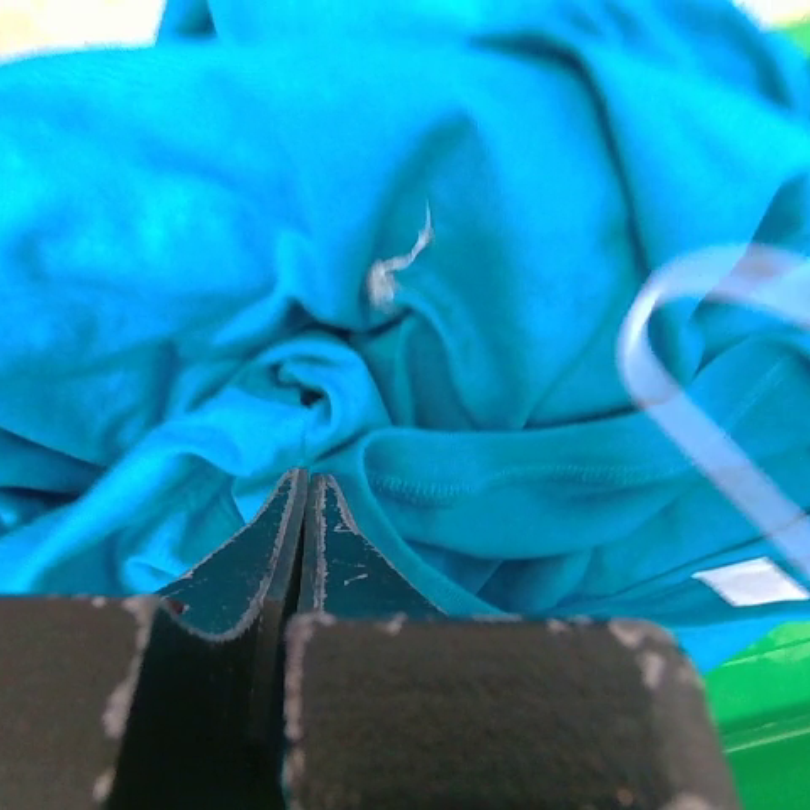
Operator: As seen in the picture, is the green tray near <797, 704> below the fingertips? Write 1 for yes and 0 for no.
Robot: 1
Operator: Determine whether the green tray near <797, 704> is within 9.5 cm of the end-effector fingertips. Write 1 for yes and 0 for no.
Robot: 0
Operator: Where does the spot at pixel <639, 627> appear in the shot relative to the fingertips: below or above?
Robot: below
